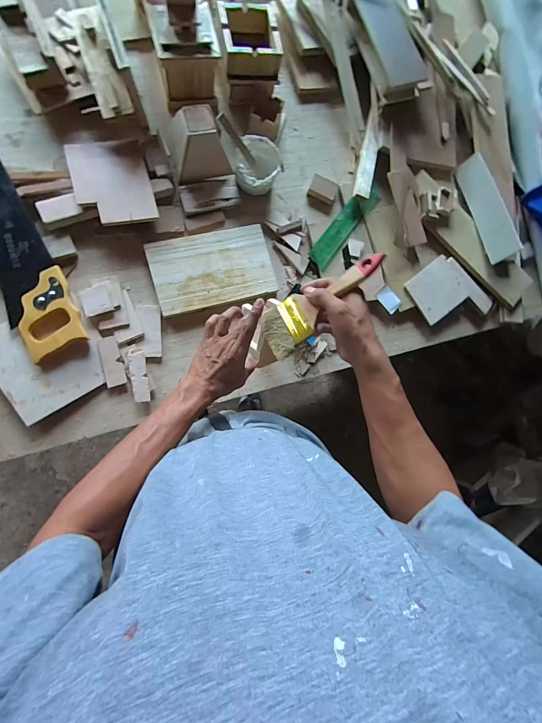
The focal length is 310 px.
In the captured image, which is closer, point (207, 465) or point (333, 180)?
point (207, 465)

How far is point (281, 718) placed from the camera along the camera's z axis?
0.131 m

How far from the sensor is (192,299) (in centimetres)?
59.6

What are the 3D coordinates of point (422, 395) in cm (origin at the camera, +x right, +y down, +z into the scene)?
(78.8, 17.7, 160.6)

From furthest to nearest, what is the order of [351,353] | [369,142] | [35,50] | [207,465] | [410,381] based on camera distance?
[410,381] → [369,142] → [35,50] → [351,353] → [207,465]

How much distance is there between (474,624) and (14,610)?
0.306 m

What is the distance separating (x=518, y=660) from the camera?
16.2 cm

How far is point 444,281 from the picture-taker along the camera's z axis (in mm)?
700

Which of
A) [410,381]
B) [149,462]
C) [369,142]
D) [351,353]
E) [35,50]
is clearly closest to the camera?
[149,462]

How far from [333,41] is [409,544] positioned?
946 millimetres

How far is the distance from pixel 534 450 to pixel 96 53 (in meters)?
1.828

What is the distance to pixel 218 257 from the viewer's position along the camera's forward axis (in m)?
0.611

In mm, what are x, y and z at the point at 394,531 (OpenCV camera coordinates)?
(91, 126, 228)

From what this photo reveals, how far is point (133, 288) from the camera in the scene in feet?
1.938

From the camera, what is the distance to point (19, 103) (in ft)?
1.929

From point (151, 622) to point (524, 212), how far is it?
1069mm

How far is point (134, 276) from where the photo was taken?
594 millimetres

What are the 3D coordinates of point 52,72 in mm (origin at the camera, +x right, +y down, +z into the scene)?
(-391, -516, 550)

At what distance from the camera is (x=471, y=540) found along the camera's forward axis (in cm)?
30.1

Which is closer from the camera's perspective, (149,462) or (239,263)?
(149,462)

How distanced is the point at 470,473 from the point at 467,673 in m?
1.703

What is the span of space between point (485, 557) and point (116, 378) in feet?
1.892

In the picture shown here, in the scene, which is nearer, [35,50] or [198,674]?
[198,674]
